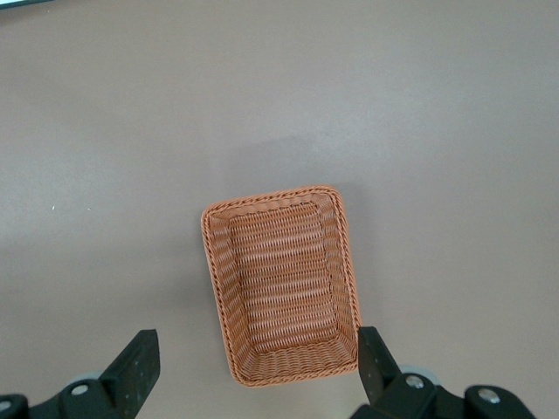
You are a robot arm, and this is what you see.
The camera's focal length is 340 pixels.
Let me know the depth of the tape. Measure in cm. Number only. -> Not in this picture.
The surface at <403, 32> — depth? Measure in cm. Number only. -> 58.3
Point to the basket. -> <256, 363>
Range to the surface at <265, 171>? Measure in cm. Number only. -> 61.9
